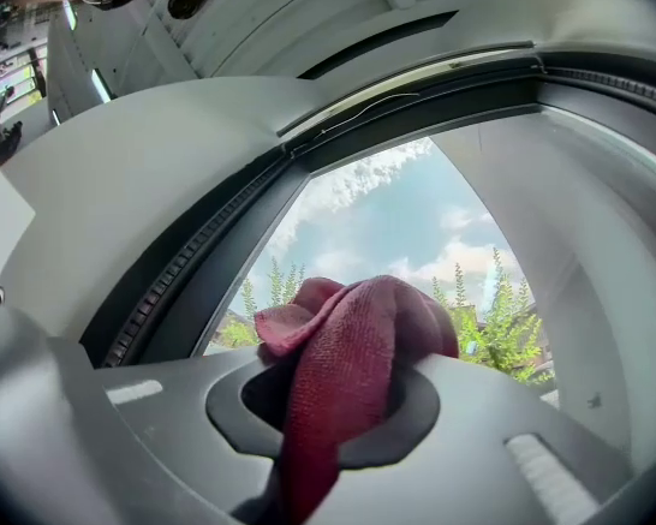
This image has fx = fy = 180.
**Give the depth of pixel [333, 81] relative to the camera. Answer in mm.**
726 mm.

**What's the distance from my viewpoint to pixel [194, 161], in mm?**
257 mm.

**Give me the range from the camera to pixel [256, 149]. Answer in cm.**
39.2 cm.

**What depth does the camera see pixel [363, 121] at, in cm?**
31.8 cm.

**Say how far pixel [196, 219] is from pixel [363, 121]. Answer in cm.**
37.5 cm.

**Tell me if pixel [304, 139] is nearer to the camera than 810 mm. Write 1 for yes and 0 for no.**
1

